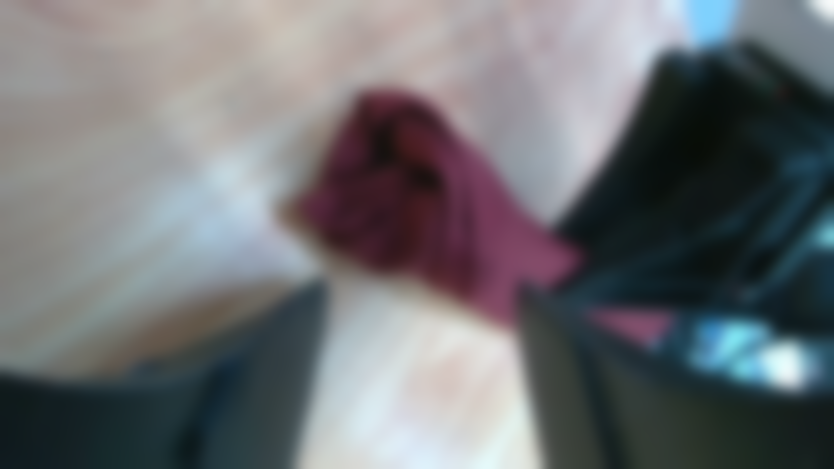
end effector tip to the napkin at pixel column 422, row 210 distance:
0.03m
